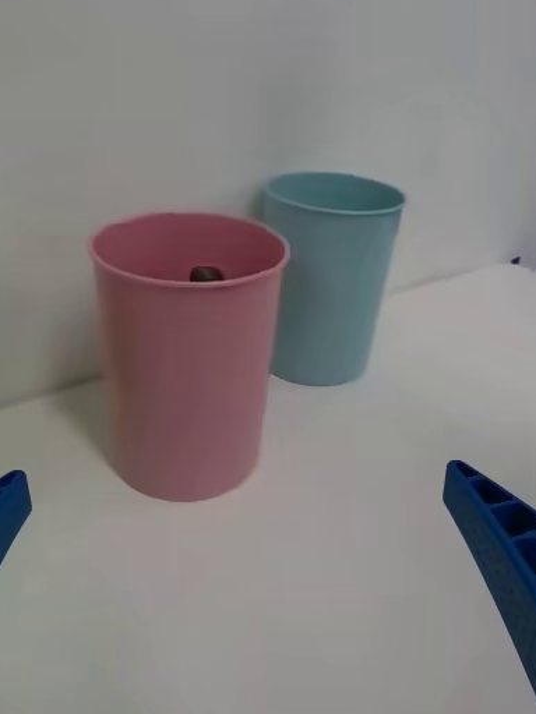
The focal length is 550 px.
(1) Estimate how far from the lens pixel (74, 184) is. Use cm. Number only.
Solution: 52.1
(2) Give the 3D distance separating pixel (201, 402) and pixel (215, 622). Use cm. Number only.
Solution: 16.3
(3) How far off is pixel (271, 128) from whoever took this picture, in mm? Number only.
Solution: 619
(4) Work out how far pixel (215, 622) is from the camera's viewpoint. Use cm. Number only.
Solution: 40.9
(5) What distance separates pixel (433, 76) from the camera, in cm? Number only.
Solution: 72.0
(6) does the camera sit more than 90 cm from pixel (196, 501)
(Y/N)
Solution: N.
